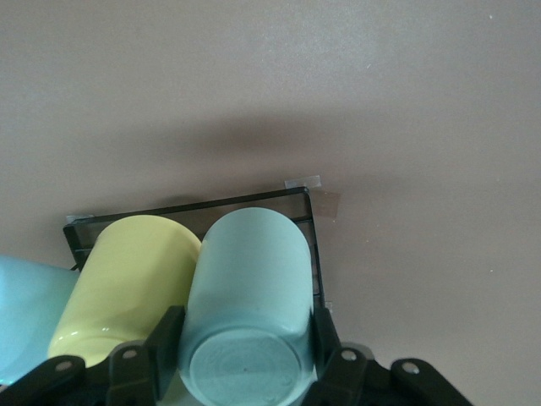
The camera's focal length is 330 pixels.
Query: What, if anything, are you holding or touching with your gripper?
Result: Can't tell; cups are right by the gripper
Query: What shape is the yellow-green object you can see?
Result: Cylindrical, with a rounded end
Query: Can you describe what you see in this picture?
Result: Three pastel cups, one yellow-green and two bluish, are lying by a black wire rack against a plain greyish surface, with black gripper parts along the bottom edge.
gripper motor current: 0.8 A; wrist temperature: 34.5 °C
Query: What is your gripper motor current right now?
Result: 0.8 A
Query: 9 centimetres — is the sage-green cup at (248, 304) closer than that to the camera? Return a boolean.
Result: False
